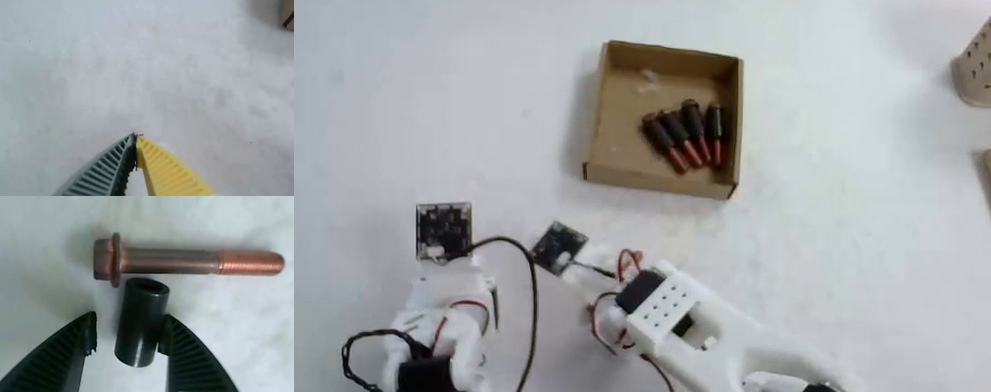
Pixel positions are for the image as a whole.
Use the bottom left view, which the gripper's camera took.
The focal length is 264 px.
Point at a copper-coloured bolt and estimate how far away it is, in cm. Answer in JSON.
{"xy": [188, 262], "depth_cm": 10.8}
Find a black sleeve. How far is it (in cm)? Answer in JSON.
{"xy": [142, 322], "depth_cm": 11.2}
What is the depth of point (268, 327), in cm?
12.6
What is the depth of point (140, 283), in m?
0.115
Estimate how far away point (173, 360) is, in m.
0.098
